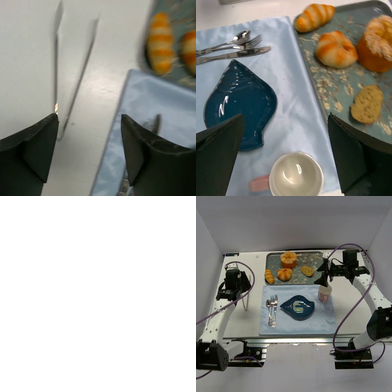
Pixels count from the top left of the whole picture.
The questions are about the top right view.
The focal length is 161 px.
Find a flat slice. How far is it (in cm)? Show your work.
Position in the image: (366, 104)
Edges: (355, 97), (380, 109)
Span in pixels = sqrt((380 - 355)^2 + (109 - 97)^2) = 28 px
Actual span ≈ 6.4 cm
Depth = focal length * actual span / span in pixels = 161 * 6.4 / 28 = 36.8 cm
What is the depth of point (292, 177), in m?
0.333
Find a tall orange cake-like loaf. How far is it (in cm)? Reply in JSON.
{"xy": [384, 41], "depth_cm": 37.2}
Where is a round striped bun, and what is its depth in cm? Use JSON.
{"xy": [336, 49], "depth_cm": 38.6}
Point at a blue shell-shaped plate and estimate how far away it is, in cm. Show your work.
Position in the image: (239, 104)
Edges: (214, 89), (266, 124)
Span in pixels = sqrt((266 - 214)^2 + (124 - 89)^2) = 63 px
Actual span ≈ 14.5 cm
Depth = focal length * actual span / span in pixels = 161 * 14.5 / 63 = 37.1 cm
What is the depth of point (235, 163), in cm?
11.8
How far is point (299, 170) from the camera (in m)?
0.337
